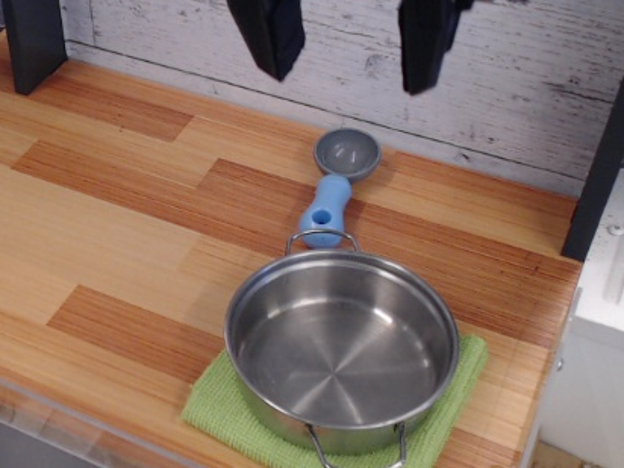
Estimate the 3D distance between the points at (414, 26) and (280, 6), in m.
0.055
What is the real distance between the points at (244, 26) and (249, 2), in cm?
1.2
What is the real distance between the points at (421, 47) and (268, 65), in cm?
6.2
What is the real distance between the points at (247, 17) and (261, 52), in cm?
1.7
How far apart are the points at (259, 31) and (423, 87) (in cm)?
6.2
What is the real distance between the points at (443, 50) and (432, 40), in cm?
0.6
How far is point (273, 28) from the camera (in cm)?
33.3
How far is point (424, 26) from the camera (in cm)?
30.0
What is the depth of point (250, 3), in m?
0.323
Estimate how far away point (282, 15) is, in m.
0.339
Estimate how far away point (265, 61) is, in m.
0.346
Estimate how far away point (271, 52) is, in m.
0.340
